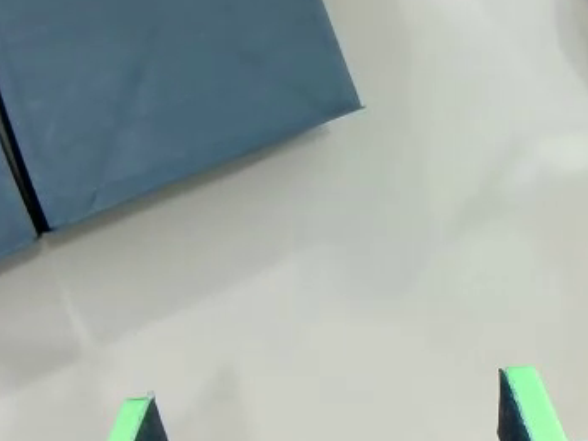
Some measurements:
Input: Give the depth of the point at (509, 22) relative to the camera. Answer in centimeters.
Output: 54.8
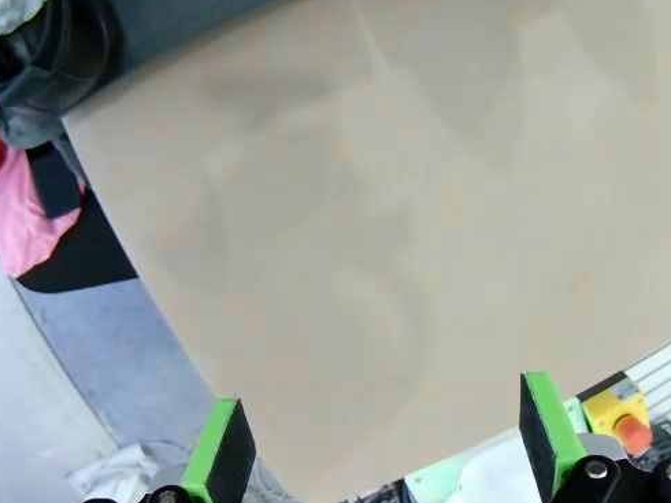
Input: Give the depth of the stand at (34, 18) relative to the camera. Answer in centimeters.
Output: 21.4
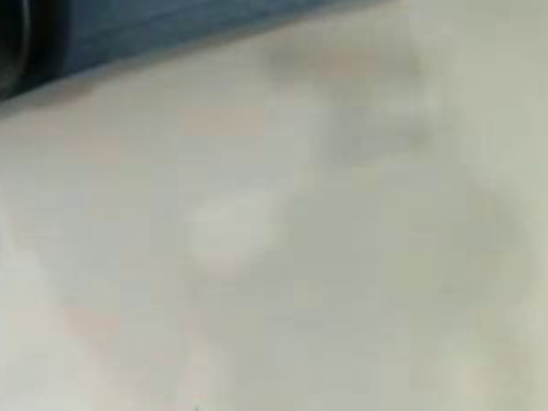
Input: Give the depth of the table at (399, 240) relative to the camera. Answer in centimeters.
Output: 30.3
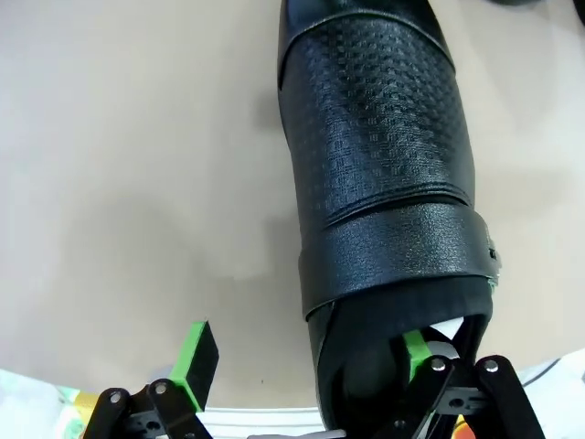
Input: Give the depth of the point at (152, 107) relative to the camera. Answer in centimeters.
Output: 15.9
